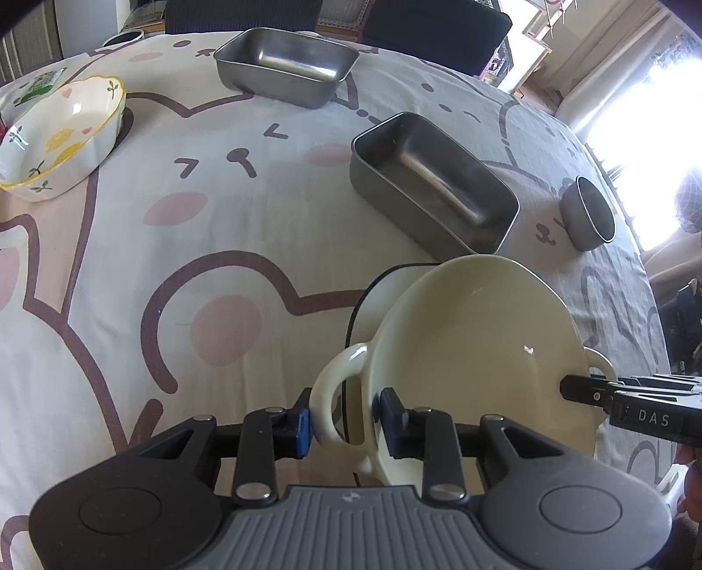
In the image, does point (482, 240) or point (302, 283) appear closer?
point (302, 283)

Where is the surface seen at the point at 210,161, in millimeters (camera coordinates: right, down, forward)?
(-115, -132, 232)

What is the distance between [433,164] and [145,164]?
262 millimetres

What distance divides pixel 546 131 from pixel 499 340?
1.655 ft

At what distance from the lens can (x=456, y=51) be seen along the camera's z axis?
687 millimetres

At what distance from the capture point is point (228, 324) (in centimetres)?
19.9

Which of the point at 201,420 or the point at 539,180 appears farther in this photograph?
the point at 539,180

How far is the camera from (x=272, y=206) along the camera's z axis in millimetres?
235

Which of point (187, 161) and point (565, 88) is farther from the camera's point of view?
point (565, 88)

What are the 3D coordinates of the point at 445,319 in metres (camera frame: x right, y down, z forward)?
(0.059, 0.000, 0.192)

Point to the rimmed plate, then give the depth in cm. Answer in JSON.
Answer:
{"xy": [373, 294], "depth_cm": 18.1}

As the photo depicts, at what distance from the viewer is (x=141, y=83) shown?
241mm

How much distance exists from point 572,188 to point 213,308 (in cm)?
43.2

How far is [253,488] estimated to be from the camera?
0.06 m

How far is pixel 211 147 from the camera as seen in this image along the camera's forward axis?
0.776ft

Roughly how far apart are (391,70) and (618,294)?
450 mm

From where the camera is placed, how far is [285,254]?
22.5cm

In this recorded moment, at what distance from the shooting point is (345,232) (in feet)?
0.80
